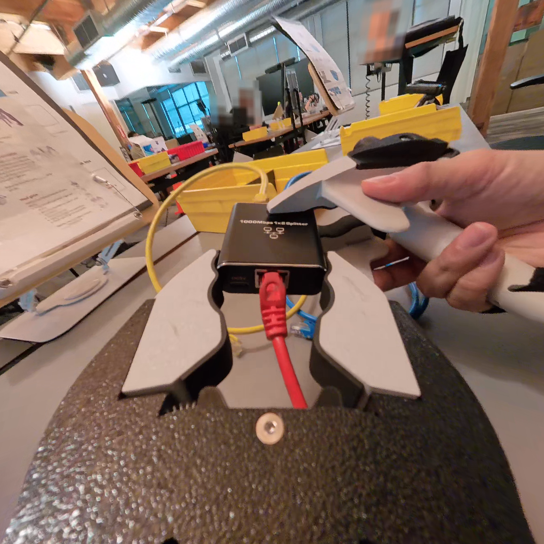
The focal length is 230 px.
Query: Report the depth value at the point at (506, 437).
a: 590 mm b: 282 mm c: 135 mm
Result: c
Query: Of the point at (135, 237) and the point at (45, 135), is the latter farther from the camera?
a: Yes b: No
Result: b
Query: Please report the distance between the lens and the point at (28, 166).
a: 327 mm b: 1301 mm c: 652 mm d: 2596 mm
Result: a
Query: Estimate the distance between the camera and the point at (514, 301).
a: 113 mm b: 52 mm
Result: a
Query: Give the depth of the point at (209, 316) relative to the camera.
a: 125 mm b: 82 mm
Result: b
